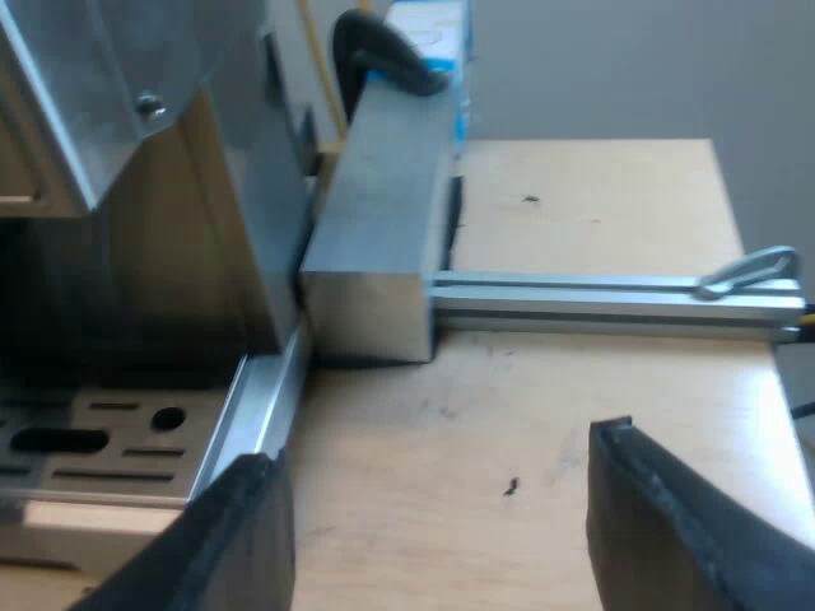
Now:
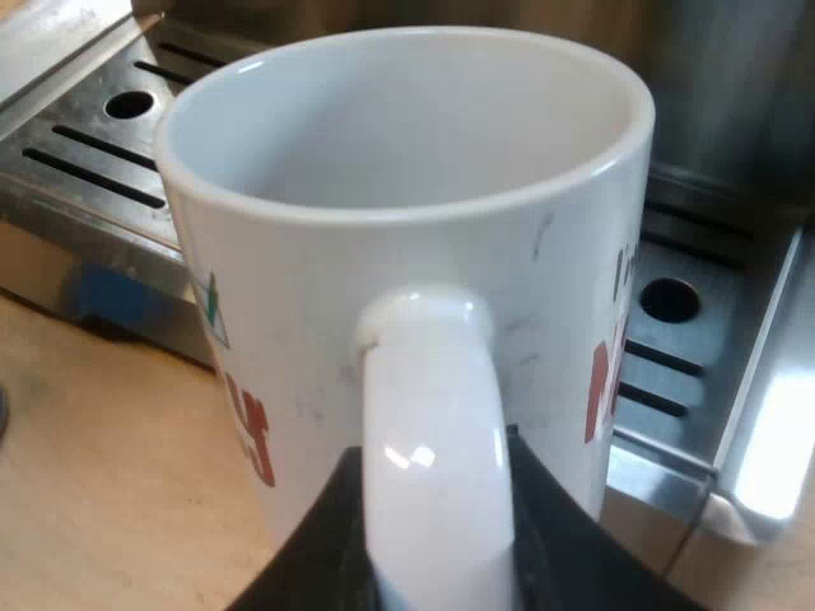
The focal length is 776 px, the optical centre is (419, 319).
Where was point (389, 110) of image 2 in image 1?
out of view
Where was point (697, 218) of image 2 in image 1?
[185, 366]
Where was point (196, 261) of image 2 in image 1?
out of view
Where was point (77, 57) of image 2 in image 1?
out of view
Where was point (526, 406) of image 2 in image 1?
out of view
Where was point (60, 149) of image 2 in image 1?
out of view
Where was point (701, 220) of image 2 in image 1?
[188, 366]
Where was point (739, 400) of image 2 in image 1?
[199, 462]
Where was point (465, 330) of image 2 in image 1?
out of view
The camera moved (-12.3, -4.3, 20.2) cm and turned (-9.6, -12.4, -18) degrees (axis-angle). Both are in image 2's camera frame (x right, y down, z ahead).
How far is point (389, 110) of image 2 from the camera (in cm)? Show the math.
In image 1: out of view, so can't triangulate
Estimated depth ≈ 16.8 cm
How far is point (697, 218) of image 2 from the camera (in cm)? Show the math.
In image 1: (185, 366)
Lens distortion: small
Without the rotation = (185, 366) rotated by (9.6, 12.4, 18) degrees = (373, 191)
Disparity in x = 373 − 697 = -324 px
Pixels from centre = 373 − 419 = -46 px
Depth = (focal length × move right − pixels from centre × move ahead) ÷ disparity = (776 × (-12.3) − (-46) × 20.2) ÷ (-324) = (-9544.8 − (-929.2)) ÷ (-324) = -8615.6 ÷ (-324) = 26.6 cm
